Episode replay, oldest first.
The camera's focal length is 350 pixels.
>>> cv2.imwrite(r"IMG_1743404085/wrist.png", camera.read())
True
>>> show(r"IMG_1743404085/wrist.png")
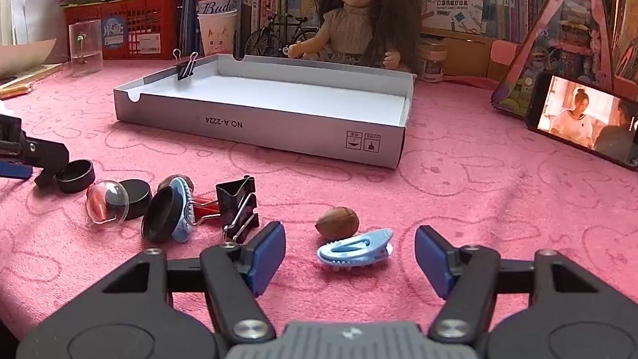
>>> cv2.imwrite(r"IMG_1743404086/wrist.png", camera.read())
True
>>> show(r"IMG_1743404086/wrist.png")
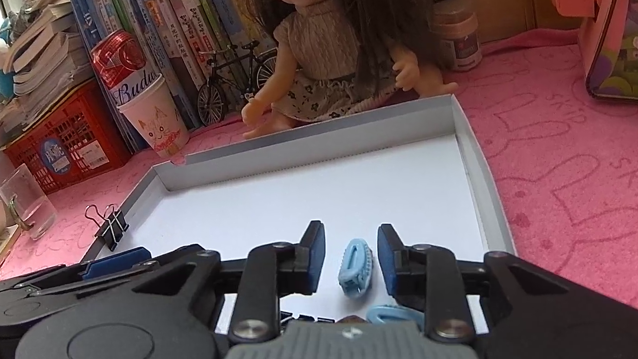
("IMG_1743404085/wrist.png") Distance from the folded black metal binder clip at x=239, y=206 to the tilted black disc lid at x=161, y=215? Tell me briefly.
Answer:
It's about 1.9 inches.
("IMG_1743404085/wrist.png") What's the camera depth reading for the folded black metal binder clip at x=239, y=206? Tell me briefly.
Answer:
6.8 inches or so.
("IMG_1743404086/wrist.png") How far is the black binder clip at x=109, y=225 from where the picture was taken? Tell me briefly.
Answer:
9.6 inches or so.
